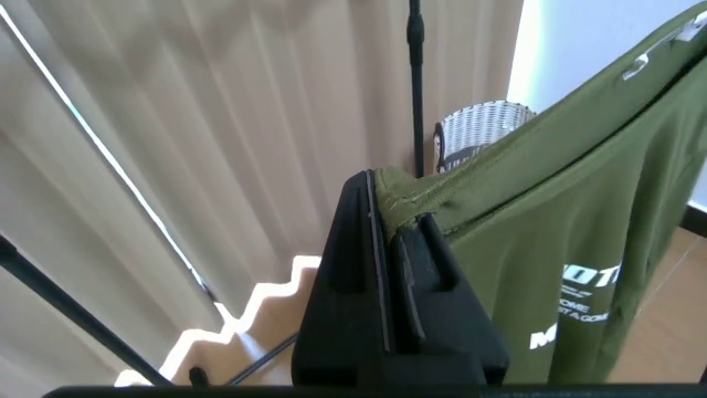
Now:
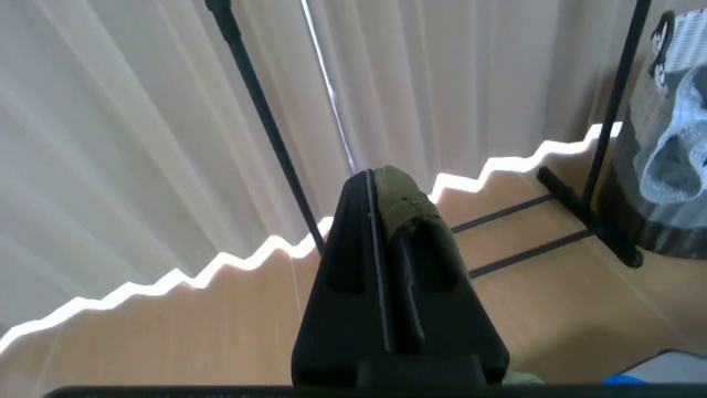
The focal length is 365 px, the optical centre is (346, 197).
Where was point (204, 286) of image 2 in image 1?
out of view
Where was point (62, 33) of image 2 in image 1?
out of view
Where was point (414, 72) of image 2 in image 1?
[246, 186]
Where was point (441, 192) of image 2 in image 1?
[300, 277]
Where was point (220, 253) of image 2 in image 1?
out of view
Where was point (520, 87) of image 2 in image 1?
[349, 175]
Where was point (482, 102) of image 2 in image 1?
[318, 194]
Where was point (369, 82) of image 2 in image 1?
[201, 203]
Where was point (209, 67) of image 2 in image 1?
out of view
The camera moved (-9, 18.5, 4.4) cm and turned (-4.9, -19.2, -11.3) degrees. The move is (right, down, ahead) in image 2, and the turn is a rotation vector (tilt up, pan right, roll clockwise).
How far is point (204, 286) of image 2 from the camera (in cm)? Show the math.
Match in image 1: out of view, so can't triangulate
Estimated depth ≈ 118.8 cm
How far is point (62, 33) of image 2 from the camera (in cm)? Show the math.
Match in image 1: out of view, so can't triangulate
Estimated depth ≈ 71.4 cm
